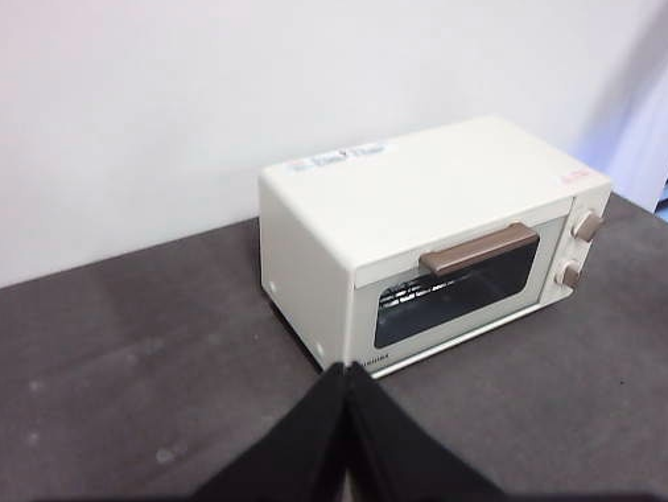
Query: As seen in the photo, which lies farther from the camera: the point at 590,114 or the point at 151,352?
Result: the point at 590,114
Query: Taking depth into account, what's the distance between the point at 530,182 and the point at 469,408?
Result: 26 cm
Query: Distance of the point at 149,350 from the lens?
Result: 72 cm
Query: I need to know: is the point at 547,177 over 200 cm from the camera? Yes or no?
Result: no
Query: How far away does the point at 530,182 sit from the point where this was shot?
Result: 66 cm
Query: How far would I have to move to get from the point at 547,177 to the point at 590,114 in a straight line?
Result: 71 cm
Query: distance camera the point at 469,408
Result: 66 cm
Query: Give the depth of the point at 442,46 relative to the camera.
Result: 95 cm
